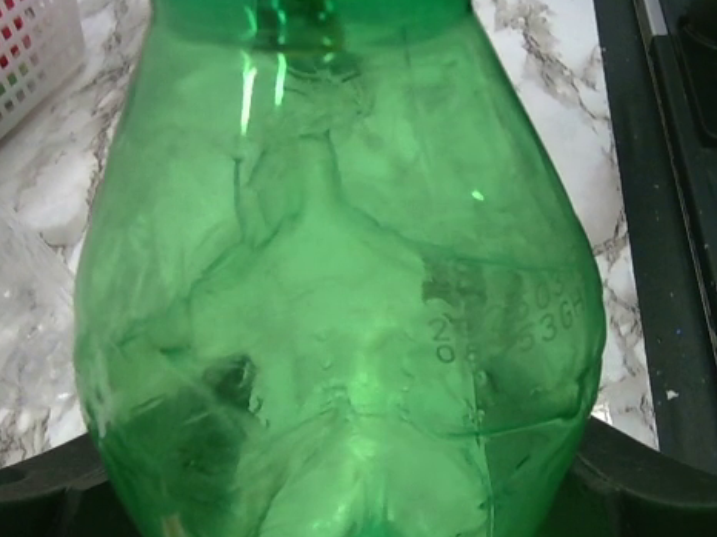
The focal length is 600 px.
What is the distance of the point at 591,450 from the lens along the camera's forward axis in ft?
0.274

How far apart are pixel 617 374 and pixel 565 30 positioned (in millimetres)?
262

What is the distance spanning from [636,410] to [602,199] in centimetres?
12.2

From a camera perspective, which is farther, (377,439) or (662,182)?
(662,182)

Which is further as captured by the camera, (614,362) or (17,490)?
(614,362)

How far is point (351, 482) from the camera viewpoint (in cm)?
4.9

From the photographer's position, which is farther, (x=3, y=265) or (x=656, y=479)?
(x=3, y=265)

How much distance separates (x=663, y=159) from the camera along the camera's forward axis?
34.4 centimetres

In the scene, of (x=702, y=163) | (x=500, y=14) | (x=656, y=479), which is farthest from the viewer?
(x=500, y=14)

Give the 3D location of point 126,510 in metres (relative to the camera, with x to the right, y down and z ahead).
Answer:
(-0.031, 0.032, 0.080)

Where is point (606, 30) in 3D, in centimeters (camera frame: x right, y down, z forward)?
(17.4, -16.6, 41.5)

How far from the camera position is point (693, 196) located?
32.0cm

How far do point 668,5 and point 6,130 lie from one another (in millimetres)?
452

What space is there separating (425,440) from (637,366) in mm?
246

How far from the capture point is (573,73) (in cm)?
38.6

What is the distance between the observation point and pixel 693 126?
0.348 m

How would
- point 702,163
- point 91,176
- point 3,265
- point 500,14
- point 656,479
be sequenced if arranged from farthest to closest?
point 500,14 > point 91,176 > point 702,163 > point 3,265 > point 656,479

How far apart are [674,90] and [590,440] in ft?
1.152

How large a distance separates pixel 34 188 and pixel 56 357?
136 mm

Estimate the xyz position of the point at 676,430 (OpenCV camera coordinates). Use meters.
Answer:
(0.138, 0.070, 0.251)

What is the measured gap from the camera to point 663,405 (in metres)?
0.257

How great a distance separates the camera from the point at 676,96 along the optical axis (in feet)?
1.194

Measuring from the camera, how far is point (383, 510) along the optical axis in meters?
0.049
